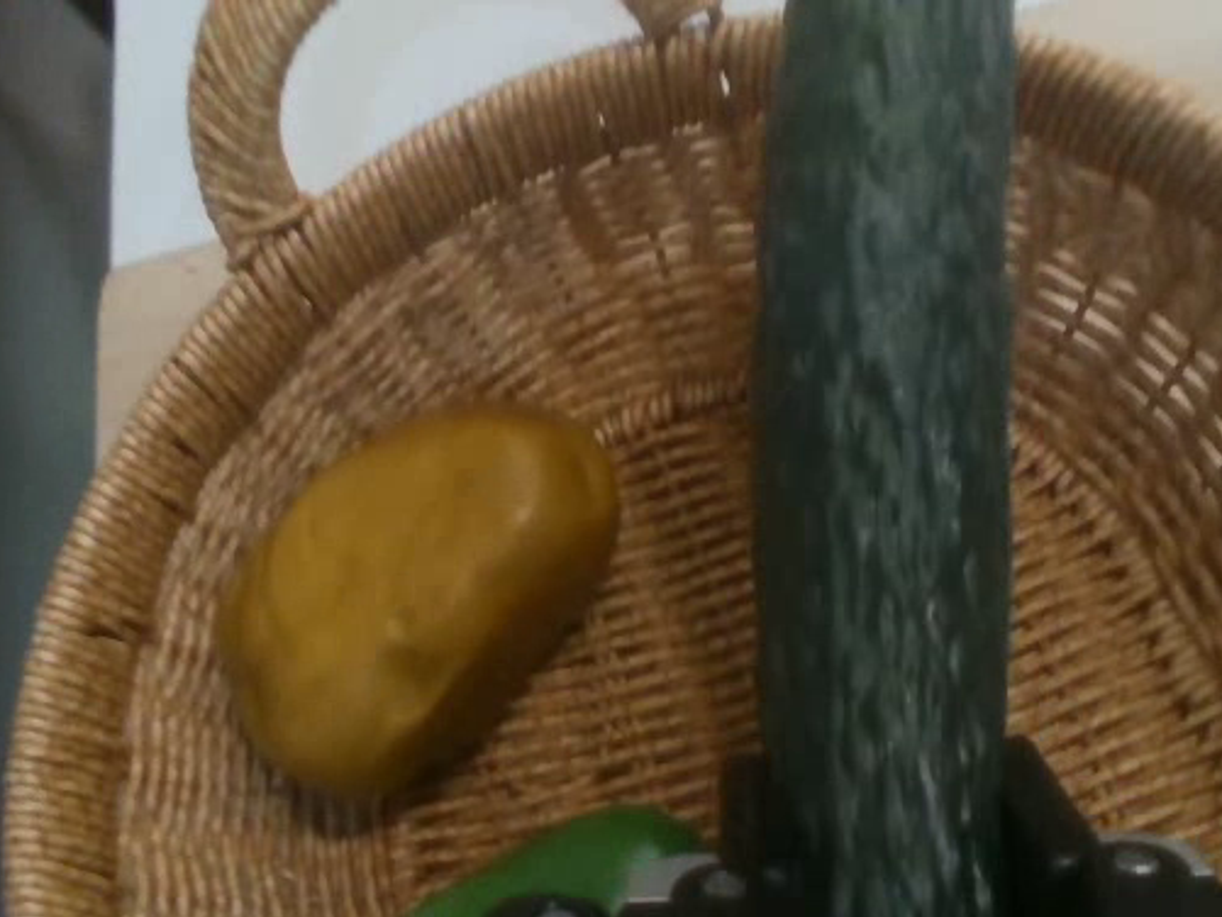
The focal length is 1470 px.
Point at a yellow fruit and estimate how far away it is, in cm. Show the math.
Position in the image: (428, 571)
Edge pixels: (272, 759), (556, 421)
Apparent size = sqrt((556 - 272)^2 + (759 - 421)^2) = 441 px
Actual size: about 9.0 cm
Depth = focal length * actual size / apparent size = 1470 * 9.0 / 441 = 30.0 cm
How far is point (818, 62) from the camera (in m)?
0.17
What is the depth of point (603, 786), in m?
0.32
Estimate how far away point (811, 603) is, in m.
0.16
